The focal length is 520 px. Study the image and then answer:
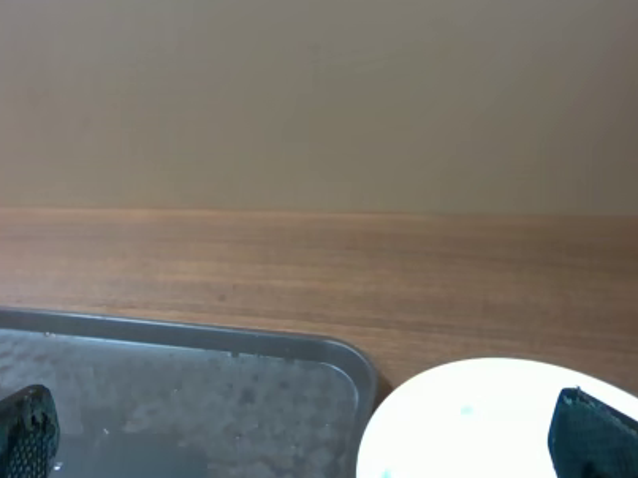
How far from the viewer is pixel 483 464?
0.30 meters

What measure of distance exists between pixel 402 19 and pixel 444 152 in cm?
15.1

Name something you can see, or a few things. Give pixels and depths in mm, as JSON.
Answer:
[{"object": "plate", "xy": [497, 431], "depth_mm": 317}]

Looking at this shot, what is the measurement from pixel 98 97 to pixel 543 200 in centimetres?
54.7

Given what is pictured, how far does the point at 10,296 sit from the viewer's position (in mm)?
503

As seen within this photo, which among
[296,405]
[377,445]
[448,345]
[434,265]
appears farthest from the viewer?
[434,265]

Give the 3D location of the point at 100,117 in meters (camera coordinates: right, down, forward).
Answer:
(-0.278, -0.154, 0.639)

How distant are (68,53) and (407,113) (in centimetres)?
41.3

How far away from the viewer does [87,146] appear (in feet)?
2.17

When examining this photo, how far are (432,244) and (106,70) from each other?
0.44m

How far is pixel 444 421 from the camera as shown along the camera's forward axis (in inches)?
12.47

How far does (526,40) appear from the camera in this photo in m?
0.51

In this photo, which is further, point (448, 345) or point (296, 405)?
point (448, 345)

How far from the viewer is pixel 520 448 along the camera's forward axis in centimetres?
30.6

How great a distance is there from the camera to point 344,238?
1.877 ft

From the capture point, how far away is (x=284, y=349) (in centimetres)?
39.5

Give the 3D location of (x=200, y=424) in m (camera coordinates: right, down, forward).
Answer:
(-0.078, 0.122, 0.338)

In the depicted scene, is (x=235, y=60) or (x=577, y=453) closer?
(x=577, y=453)
